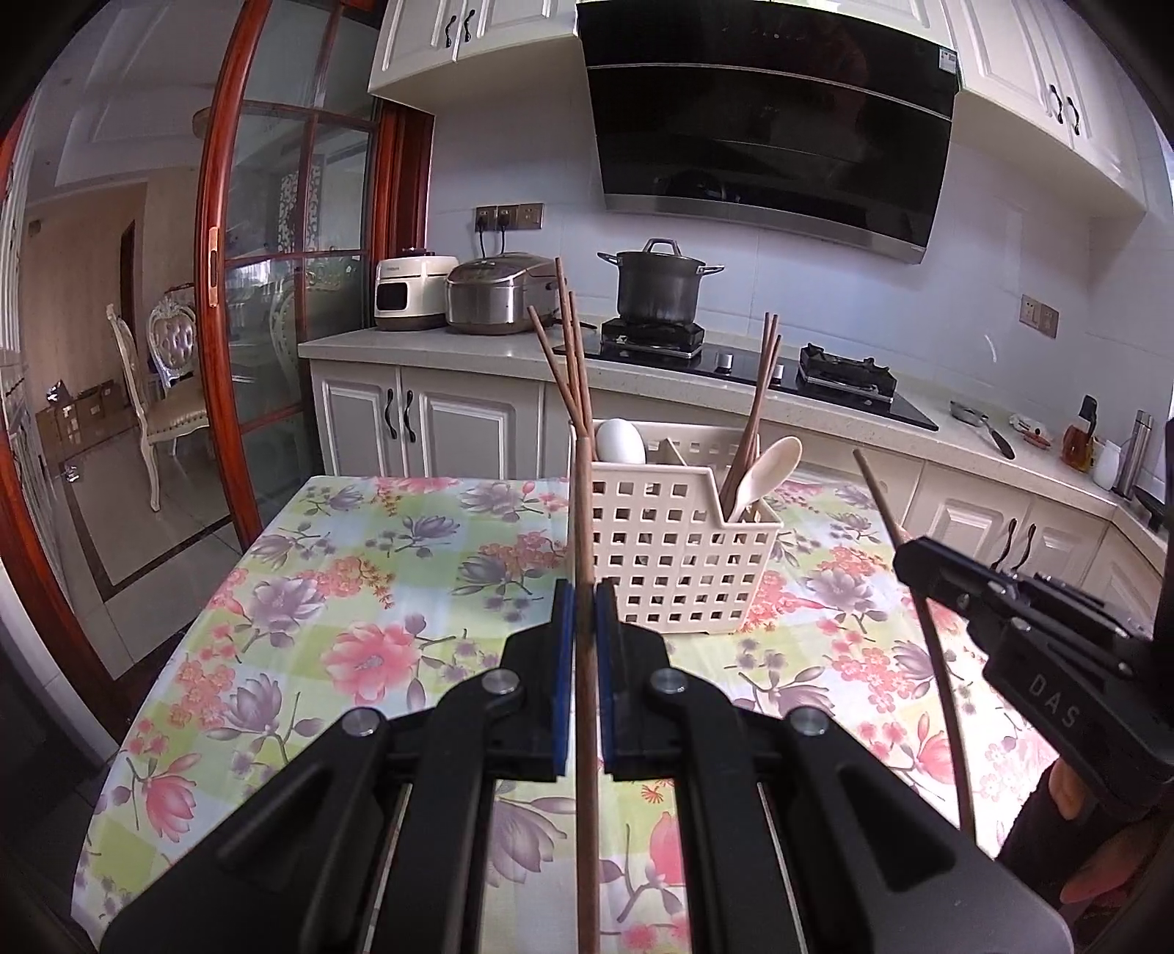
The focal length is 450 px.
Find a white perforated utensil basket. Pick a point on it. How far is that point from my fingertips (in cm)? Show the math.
Where the fingertips would meet: at (584, 601), depth ≈ 13.1 cm
White perforated utensil basket: at (687, 571), depth ≈ 30.8 cm
Ahead = object depth - fingertip depth = 30.8 - 13.1 = 17.7 cm
Right of the fingertips ≈ 7.2 cm
Down from the fingertips ≈ 2.7 cm
Straight-line distance = sqrt(ahead^2 + right^2 + down^2) = sqrt(17.7^2 + 7.2^2 + 2.7^2) = 19.3 cm
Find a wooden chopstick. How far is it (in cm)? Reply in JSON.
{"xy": [931, 641], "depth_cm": 13.4}
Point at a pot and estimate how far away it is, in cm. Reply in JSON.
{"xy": [658, 282], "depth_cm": 91.4}
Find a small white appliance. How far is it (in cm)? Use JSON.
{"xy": [409, 282], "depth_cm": 112.8}
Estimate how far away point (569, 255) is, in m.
1.301
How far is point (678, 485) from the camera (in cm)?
27.6
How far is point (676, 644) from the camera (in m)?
0.334
